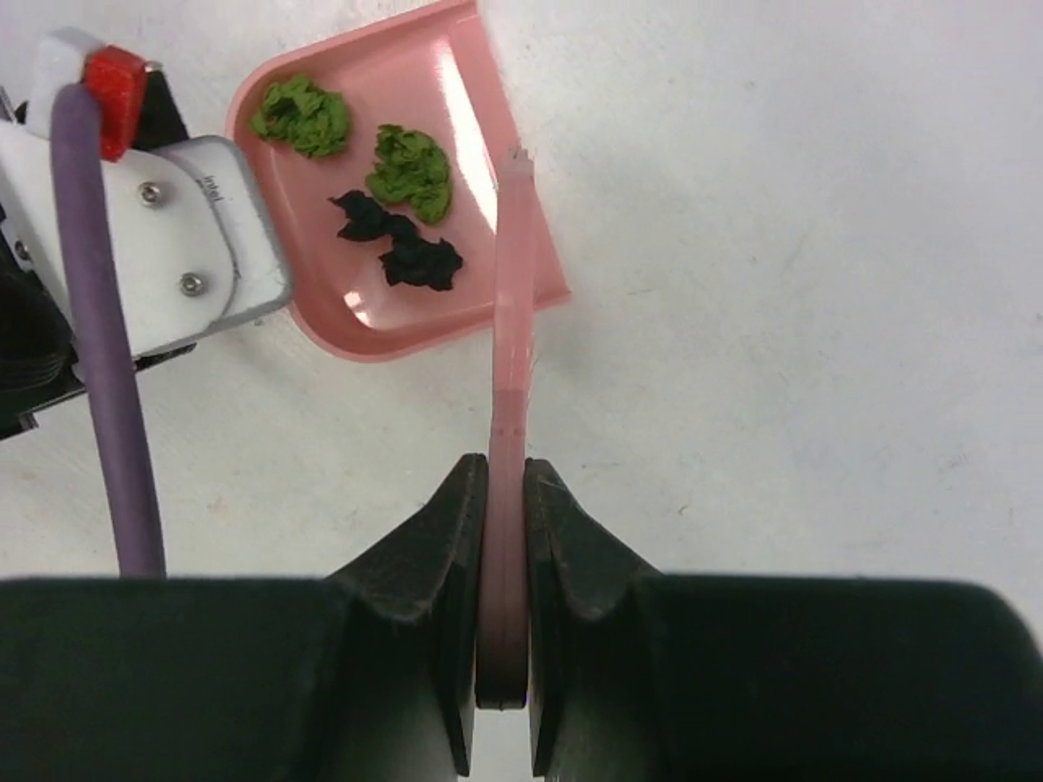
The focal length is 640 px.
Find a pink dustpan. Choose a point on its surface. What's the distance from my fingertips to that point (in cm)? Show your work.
Where the fingertips would meet: at (505, 469), depth: about 14.9 cm
Pink dustpan: at (418, 69), depth: about 30.1 cm
Forward = object depth - fingertip depth = 30.1 - 14.9 = 15.2 cm
Right of the fingertips: about -4.4 cm
Down from the fingertips: about -17.0 cm
Straight-line distance = sqrt(forward^2 + right^2 + down^2) = sqrt(15.2^2 + (-4.4)^2 + (-17.0)^2) = 23.2 cm
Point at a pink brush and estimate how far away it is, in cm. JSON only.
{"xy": [501, 685], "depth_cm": 10.1}
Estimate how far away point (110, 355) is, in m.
0.121
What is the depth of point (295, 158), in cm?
30.8
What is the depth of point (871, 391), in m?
0.360
